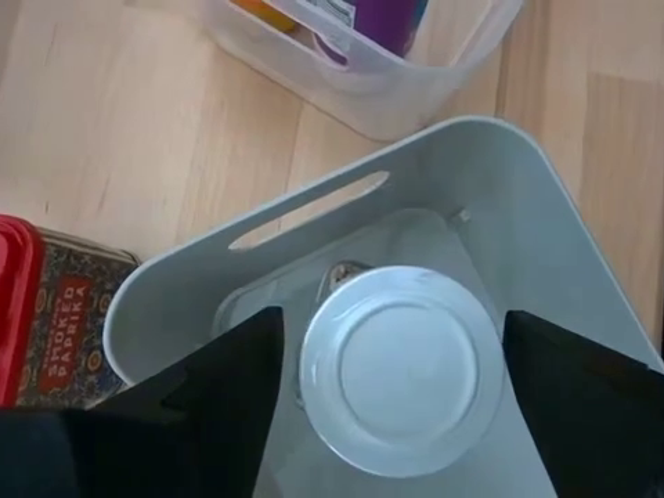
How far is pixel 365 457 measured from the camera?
9.0cm

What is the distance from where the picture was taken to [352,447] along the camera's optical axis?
0.091m

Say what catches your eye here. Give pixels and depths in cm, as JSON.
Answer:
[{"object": "grey tray", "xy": [547, 237], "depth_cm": 14.4}, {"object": "white-lidded jar", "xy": [397, 372], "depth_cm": 9.2}]

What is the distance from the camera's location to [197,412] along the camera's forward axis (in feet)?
0.203

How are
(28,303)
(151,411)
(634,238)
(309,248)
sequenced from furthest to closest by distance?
1. (634,238)
2. (309,248)
3. (28,303)
4. (151,411)

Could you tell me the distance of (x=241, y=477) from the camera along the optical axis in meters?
0.079

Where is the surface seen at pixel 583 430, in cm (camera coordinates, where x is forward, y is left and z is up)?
(7.3, -4.2, -3.1)

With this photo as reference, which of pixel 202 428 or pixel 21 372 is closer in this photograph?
pixel 202 428

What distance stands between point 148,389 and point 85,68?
0.678ft

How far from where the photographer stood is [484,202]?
0.168 m

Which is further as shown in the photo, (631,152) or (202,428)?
(631,152)

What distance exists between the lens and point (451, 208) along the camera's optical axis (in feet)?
0.640

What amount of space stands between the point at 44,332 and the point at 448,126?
0.443 ft

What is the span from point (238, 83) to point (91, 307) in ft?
0.406

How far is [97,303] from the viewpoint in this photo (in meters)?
0.167

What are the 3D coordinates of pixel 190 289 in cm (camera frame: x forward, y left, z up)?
(15.1, 4.8, -1.4)

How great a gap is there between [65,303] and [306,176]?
0.114m

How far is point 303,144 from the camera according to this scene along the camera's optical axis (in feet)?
0.710
